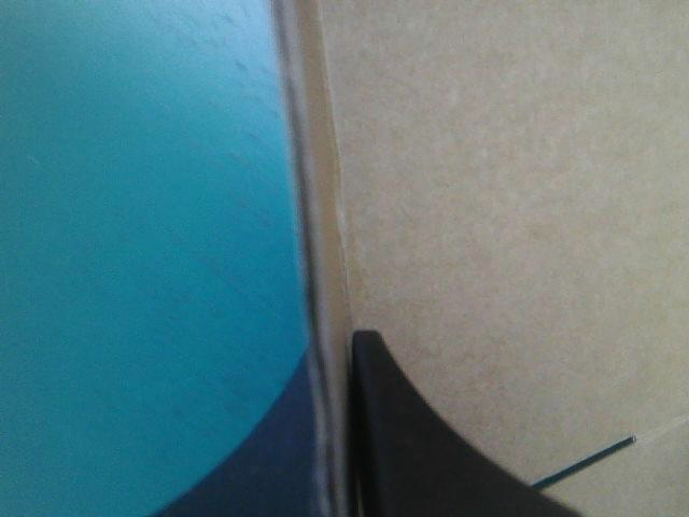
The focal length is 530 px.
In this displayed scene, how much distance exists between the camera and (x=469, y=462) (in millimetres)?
69

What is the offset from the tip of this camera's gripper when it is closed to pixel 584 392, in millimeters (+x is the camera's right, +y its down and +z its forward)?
(116, 46, 140)

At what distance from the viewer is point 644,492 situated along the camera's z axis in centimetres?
25.9

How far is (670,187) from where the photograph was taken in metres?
0.239

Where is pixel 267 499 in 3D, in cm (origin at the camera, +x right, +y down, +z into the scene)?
(-0.8, 3.1, 6.2)

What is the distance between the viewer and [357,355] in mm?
103

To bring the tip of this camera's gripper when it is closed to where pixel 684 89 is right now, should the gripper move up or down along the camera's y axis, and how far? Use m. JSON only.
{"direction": "up", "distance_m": 0.094}

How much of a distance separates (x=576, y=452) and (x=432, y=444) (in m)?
0.230

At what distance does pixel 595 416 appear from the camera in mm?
261

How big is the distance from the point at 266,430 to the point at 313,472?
1.3cm

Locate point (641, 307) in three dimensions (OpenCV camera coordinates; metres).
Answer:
(0.141, 0.036, 0.253)

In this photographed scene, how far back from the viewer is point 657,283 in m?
0.246

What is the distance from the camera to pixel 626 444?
259 millimetres

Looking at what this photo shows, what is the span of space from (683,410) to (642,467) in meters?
0.034

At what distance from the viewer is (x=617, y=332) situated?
0.843ft

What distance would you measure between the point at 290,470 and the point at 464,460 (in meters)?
0.023

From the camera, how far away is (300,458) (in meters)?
0.071

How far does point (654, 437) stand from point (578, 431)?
1.29 inches

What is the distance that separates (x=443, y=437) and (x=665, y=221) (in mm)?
213

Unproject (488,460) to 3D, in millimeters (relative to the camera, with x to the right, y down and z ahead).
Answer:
(19, 29, 68)
